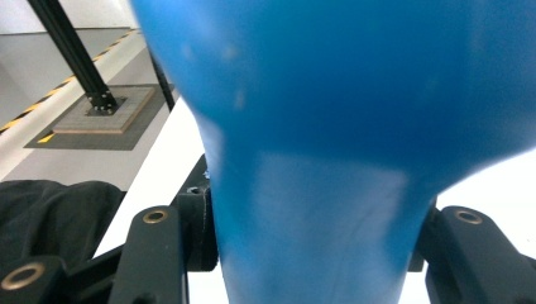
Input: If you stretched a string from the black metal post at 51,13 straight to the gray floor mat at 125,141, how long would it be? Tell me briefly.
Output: Somewhere around 72.4cm.
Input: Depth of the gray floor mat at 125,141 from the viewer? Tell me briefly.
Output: Depth: 143.5cm.
